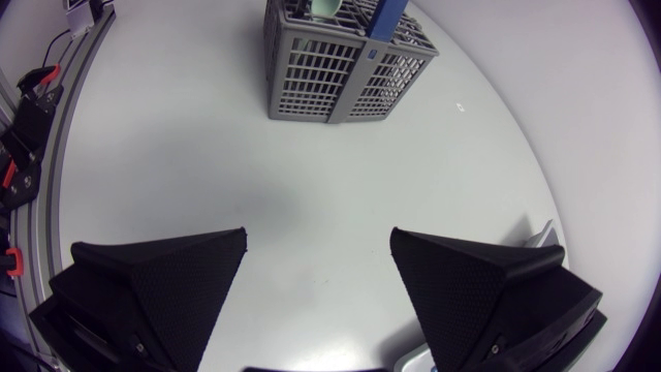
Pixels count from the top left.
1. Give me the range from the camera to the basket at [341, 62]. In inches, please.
7.2 inches
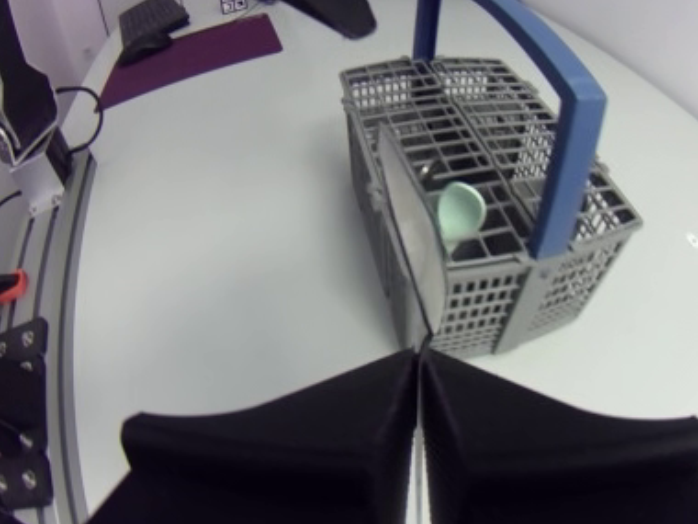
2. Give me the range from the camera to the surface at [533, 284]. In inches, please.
8.2 inches
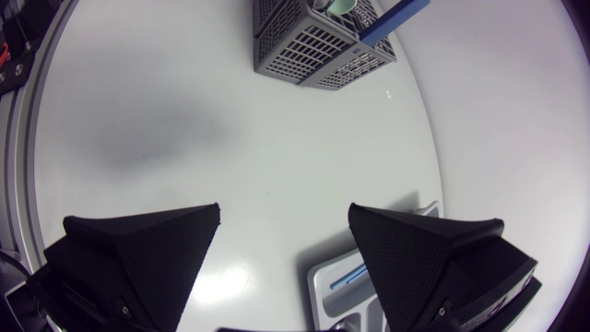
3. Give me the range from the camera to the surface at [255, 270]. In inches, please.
8.0 inches
